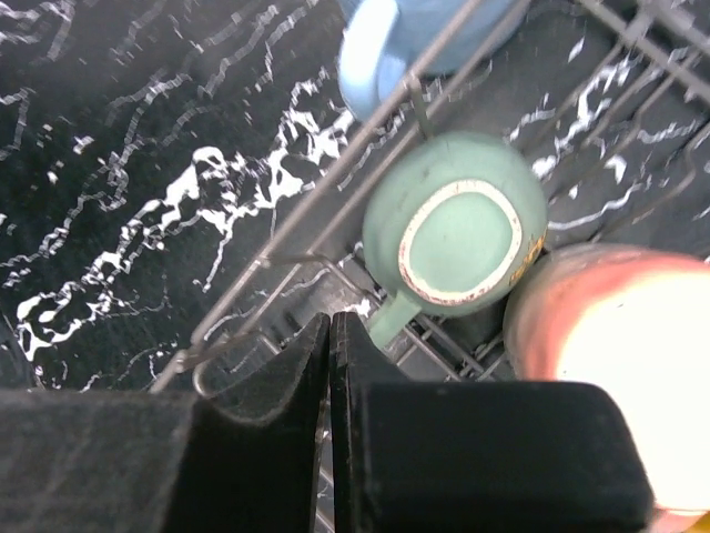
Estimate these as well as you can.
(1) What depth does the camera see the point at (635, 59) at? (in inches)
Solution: That's 8.5in.
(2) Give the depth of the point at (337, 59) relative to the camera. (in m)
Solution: 0.251m, roughly.
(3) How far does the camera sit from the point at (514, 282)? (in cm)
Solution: 17.8cm, roughly.
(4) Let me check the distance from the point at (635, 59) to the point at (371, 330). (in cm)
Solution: About 18.8cm apart.
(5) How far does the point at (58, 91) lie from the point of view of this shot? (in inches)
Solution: 11.7in or so.
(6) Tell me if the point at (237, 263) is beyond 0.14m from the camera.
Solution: Yep
